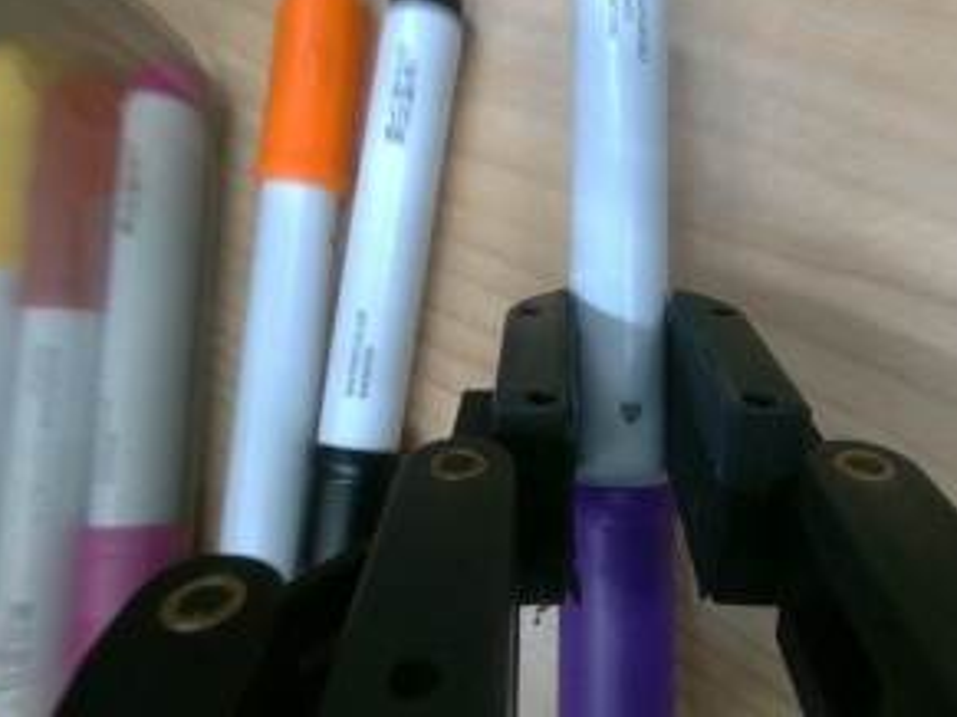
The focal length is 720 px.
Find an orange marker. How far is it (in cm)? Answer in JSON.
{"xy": [310, 120], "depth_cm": 13.3}
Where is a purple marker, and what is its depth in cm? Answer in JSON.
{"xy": [613, 626], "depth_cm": 9.1}
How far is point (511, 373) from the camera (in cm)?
8.3
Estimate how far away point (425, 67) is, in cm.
13.0
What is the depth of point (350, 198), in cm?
14.0
